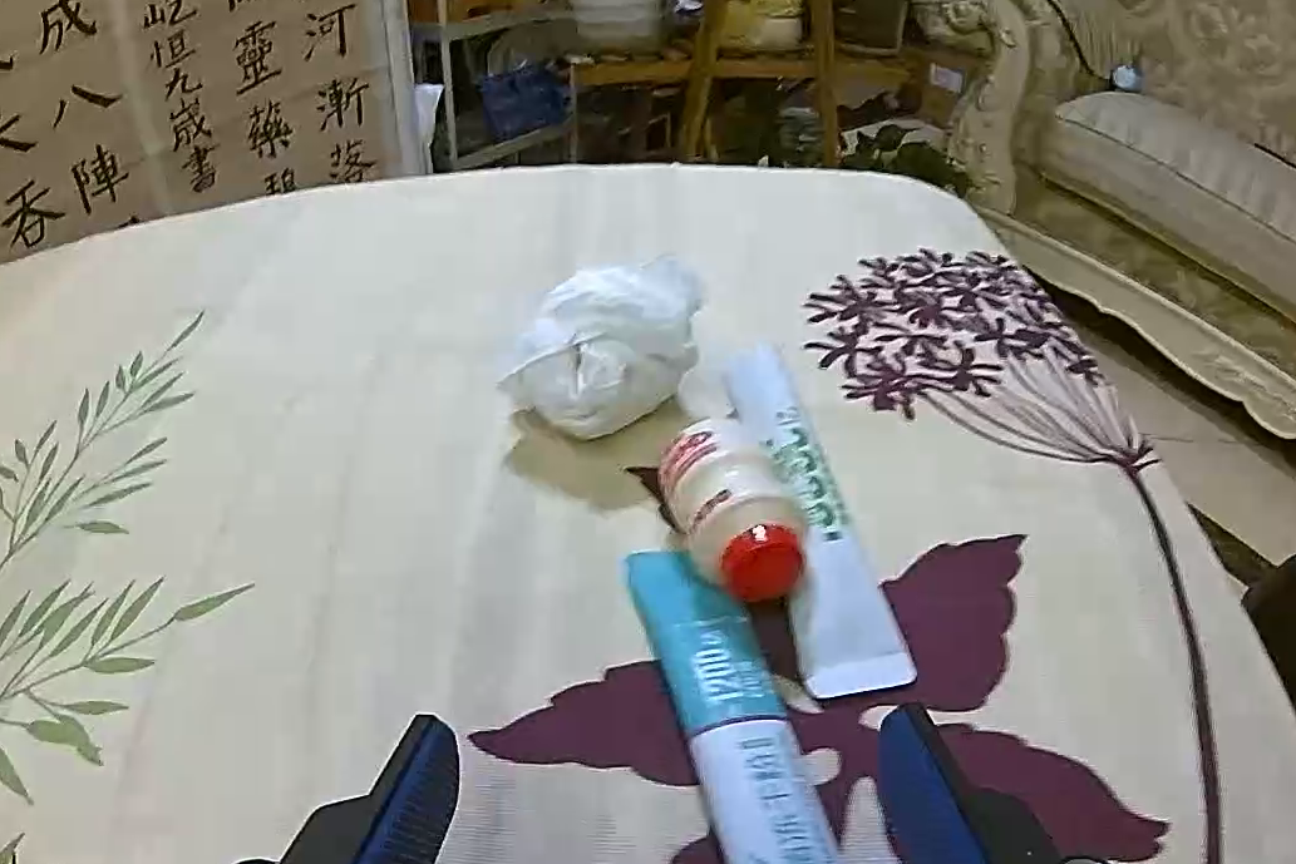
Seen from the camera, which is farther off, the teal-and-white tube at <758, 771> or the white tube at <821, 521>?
the white tube
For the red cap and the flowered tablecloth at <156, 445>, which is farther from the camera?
the flowered tablecloth
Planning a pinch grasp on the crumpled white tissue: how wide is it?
around 4.1 centimeters
